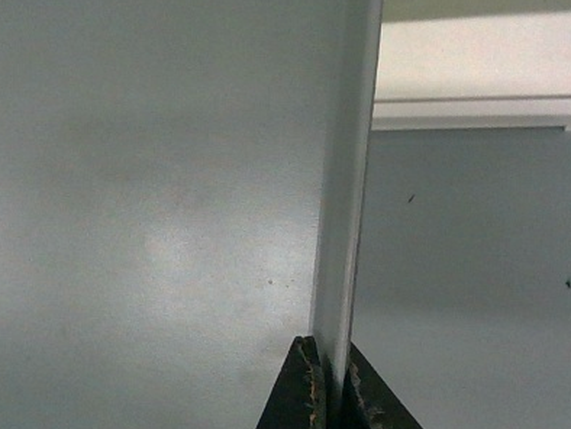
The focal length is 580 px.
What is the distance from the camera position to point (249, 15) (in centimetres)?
11.4

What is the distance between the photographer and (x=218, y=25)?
119 millimetres

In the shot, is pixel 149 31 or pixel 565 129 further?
pixel 565 129

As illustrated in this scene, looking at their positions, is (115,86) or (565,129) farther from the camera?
(565,129)

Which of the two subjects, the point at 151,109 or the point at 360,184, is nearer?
the point at 360,184

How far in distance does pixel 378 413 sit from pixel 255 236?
45mm

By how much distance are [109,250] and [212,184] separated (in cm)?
2.7

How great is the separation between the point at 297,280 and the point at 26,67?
0.08 meters

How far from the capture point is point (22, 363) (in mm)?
123

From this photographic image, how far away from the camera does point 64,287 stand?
12.1 cm

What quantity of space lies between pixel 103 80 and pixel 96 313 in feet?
0.17

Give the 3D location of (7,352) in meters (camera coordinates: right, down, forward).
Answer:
(-0.061, 0.030, 0.124)

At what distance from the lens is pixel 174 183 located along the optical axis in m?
0.12

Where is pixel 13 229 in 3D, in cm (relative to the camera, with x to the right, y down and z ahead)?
(-6.0, 0.3, 12.5)

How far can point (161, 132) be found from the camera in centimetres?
12.0

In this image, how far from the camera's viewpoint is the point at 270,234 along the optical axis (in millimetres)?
111

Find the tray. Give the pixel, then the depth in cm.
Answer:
(54,157), 12.6 cm

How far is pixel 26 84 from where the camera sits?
13.0 cm
